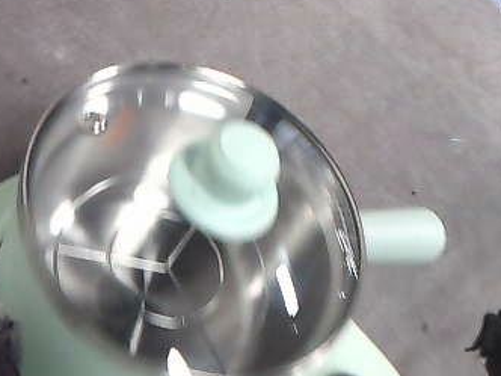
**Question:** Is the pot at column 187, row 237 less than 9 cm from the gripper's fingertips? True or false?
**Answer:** false

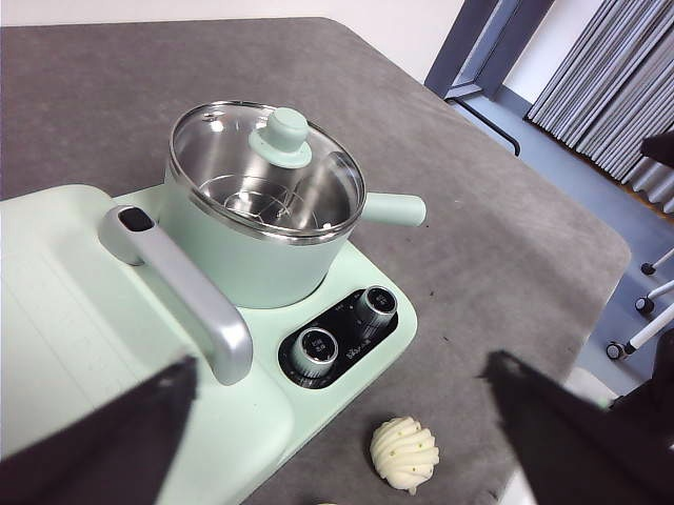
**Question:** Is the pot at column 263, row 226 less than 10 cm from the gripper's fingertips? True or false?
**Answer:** false

